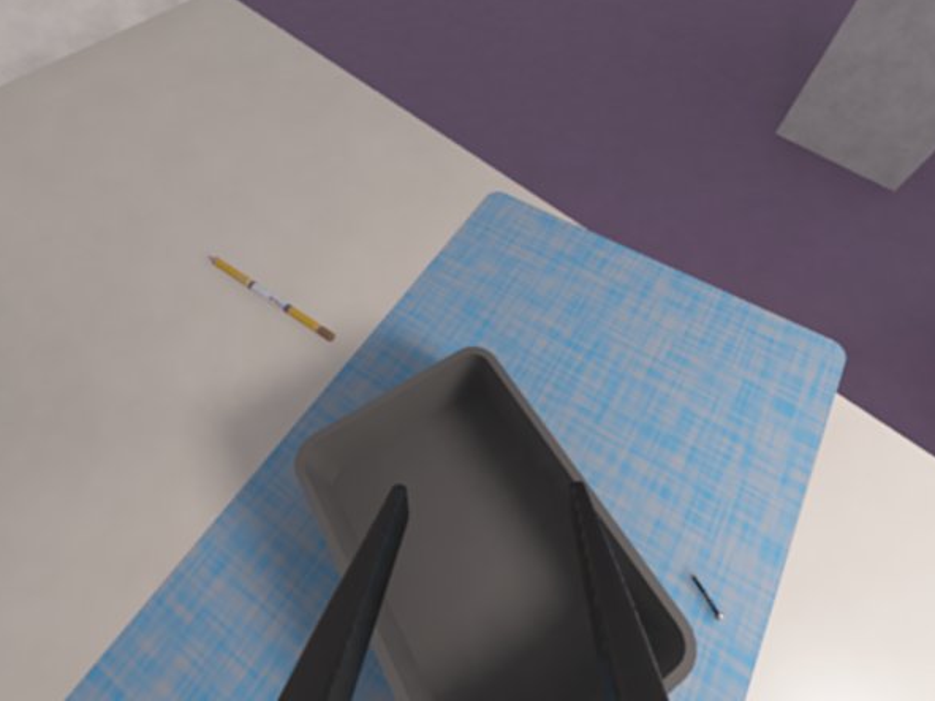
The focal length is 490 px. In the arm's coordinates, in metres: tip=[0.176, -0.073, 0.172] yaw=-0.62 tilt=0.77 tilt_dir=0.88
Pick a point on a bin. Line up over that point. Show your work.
Bin: at (478, 541)
Going straight down, the gripper lands at: (488, 551)
Gap right in the picture ≈ -0.006 m
Gap up in the picture ≈ 0.005 m
Picture right, in the arm's axes = (cos(yaw), sin(yaw)) = (cos(-0.62), sin(-0.62)) = (0.814, -0.581)
Picture up, in the arm's axes = (-sin(yaw), cos(yaw)) = (0.581, 0.814)
Move = gap right · picture right + gap up · picture up = -0.006 · (0.814, -0.581) + 0.005 · (0.581, 0.814) = (-0.002, 0.008) m
New position = tip + move = (0.176, -0.073) + (-0.002, 0.008) = (0.174, -0.065) m
Distance to move = √((-0.002)² + 0.008²) = 0.008 m
Lined up to begin with (within 0.02 m)? 0.008 < 0.02, so yes
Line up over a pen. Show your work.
Pen: at (272, 299)
Going straight down, the gripper lands at: (488, 551)
Gap right in the picture ≈ -0.163 m
Gap up in the picture ≈ 0.175 m
Picture right, in the arm's axes = (cos(yaw), sin(yaw)) = (cos(-0.62), sin(-0.62)) = (0.814, -0.581)
Picture up, in the arm's axes = (-sin(yaw), cos(yaw)) = (0.581, 0.814)
Move = gap right · picture right + gap up · picture up = -0.163 · (0.814, -0.581) + 0.175 · (0.581, 0.814) = (-0.031, 0.237) m
New position = tip + move = (0.176, -0.073) + (-0.031, 0.237) = (0.145, 0.164) m
Distance to move = √((-0.031)² + 0.237²) = 0.239 m
Lined up to begin with (within 0.02 m)? 0.239 ≥ 0.02, so no
